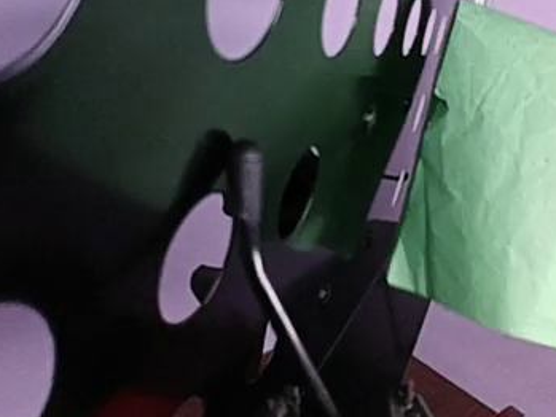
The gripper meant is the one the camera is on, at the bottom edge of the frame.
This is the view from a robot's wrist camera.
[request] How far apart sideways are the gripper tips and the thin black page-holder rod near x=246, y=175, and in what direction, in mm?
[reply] left by 15 millimetres
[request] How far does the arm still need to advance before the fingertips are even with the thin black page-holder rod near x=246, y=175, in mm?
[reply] 10 millimetres
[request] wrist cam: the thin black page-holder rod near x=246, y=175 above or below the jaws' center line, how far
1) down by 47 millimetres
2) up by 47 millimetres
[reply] 2) up by 47 millimetres
